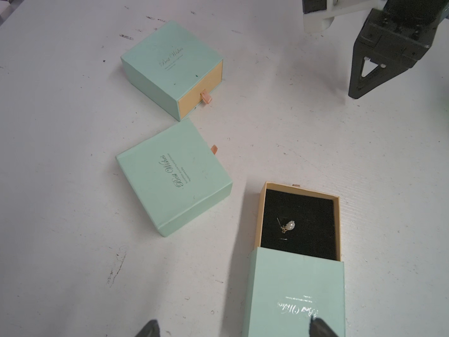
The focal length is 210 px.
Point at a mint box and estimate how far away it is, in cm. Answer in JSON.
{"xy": [172, 66], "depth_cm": 25.8}
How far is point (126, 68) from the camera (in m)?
0.26
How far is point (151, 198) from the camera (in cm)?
20.9
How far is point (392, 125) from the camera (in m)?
0.31
